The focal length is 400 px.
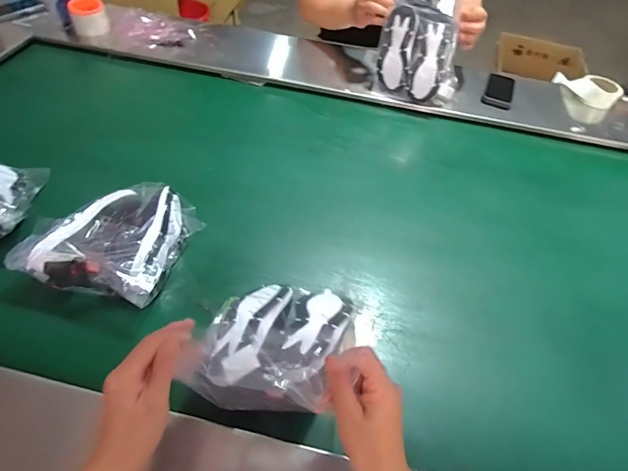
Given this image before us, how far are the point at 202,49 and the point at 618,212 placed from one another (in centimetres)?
106.6

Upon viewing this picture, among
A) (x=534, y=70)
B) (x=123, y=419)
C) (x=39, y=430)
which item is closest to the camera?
(x=123, y=419)

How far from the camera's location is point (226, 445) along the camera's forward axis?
0.471 m

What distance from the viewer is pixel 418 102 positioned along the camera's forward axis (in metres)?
0.953

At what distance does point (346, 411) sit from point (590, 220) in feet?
2.300

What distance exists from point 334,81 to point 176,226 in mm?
586

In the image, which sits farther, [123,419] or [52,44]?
[52,44]

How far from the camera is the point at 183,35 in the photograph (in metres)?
1.074

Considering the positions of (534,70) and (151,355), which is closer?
(151,355)

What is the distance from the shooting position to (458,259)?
84.9cm

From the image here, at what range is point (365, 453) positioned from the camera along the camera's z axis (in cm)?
36.2

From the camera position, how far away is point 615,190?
844mm

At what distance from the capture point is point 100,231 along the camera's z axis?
58.6cm

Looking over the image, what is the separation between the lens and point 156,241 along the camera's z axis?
59.5 centimetres

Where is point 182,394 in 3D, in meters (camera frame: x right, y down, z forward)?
(-0.170, 0.204, 0.517)

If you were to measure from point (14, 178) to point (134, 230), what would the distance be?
29.2cm

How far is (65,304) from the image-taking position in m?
0.593

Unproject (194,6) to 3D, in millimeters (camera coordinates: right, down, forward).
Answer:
(-594, -1142, 1918)

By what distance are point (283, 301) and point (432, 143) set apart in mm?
531

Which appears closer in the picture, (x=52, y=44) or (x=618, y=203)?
(x=618, y=203)

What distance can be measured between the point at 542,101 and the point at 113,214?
3.442ft

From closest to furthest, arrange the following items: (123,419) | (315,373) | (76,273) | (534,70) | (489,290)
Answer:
(123,419) < (315,373) < (76,273) < (489,290) < (534,70)

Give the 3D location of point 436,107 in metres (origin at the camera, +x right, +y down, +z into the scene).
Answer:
(0.298, -0.312, 0.955)
